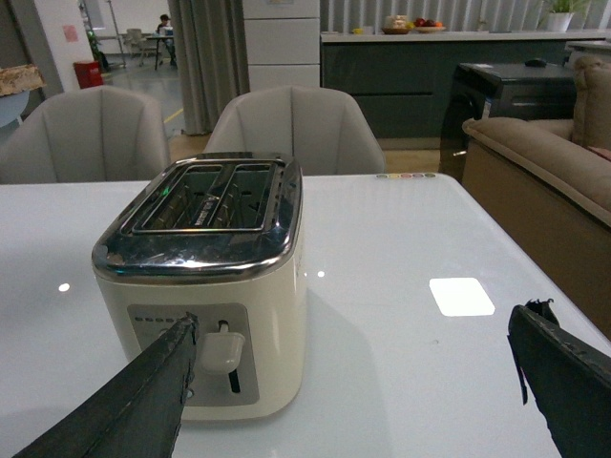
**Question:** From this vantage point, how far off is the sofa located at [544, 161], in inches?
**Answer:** 49.4 inches

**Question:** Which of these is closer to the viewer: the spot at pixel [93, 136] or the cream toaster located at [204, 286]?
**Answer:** the cream toaster located at [204, 286]

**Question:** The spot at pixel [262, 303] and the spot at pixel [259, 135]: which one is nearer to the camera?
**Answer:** the spot at pixel [262, 303]

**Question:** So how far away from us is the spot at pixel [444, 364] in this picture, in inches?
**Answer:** 16.4 inches

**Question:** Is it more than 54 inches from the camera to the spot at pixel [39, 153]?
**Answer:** no

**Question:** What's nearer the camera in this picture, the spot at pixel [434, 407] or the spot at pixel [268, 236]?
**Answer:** the spot at pixel [268, 236]

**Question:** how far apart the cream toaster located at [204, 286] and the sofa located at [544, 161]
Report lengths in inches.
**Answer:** 53.0 inches

